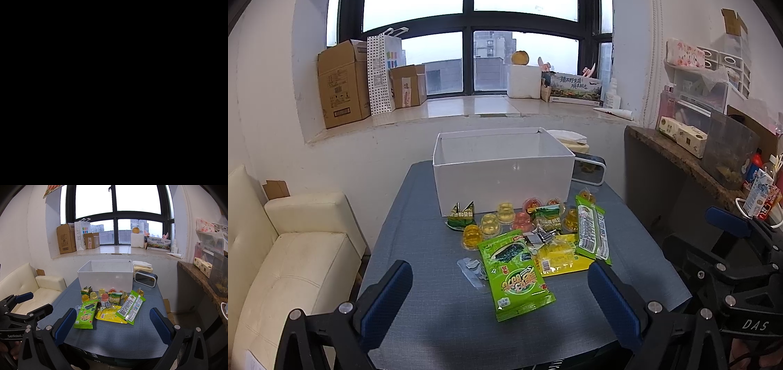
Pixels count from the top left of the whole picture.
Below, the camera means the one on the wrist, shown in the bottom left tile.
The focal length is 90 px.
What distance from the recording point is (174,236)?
682mm

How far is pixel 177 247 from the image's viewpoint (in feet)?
2.207

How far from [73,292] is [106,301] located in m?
0.213

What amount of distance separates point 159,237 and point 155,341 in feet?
4.216

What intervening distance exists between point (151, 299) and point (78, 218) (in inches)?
58.63

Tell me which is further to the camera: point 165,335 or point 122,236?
point 122,236

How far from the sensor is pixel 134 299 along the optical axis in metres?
0.358

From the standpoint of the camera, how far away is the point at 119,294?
1.316 ft

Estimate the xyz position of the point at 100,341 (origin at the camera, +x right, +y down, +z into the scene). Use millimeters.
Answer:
(-40, 189, 242)

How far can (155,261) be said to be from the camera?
663 mm

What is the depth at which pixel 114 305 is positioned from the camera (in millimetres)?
356

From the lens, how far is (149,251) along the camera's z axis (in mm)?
827

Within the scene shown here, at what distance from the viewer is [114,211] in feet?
2.982

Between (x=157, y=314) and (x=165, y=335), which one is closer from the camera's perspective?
(x=165, y=335)

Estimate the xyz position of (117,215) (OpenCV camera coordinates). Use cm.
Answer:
(7.3, -93.6, 92.9)

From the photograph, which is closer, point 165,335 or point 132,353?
point 165,335

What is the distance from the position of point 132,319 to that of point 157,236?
122.1cm
